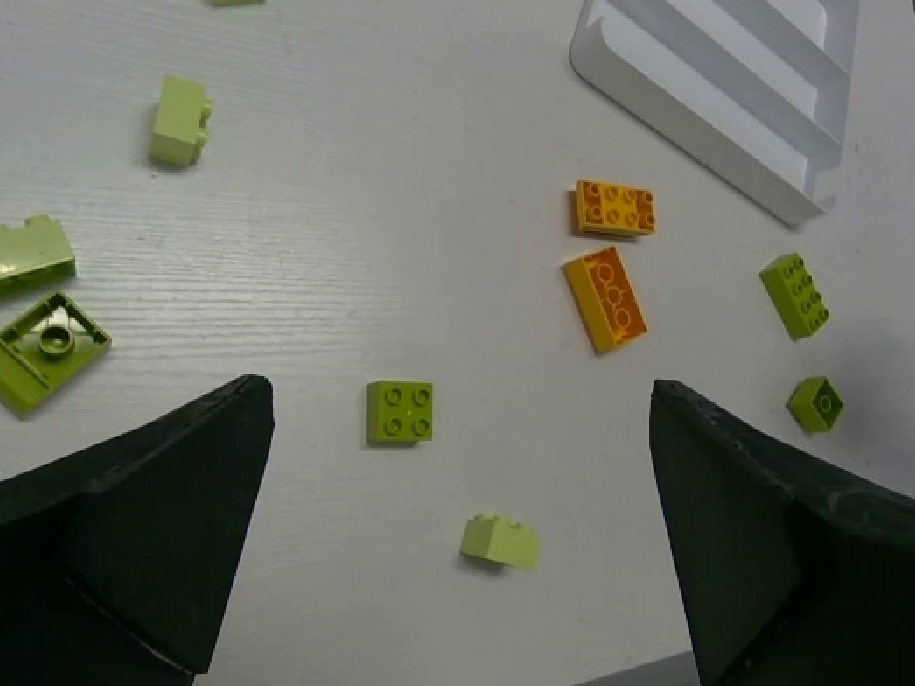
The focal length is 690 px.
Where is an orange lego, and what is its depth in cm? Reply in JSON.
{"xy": [609, 310], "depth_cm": 45.8}
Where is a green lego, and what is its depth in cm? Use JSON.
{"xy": [53, 340], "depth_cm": 30.2}
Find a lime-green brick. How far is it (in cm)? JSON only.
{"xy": [793, 291], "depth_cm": 55.2}
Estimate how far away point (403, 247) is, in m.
0.408
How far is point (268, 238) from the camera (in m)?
0.369
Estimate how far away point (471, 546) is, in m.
0.385
